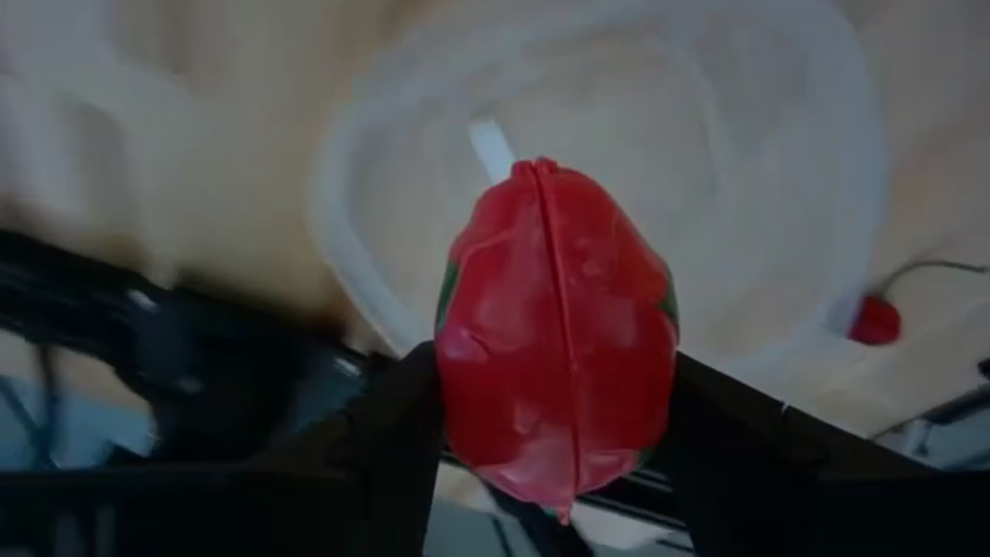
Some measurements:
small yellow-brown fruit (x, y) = not in view
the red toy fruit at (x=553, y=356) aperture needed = 4.0cm
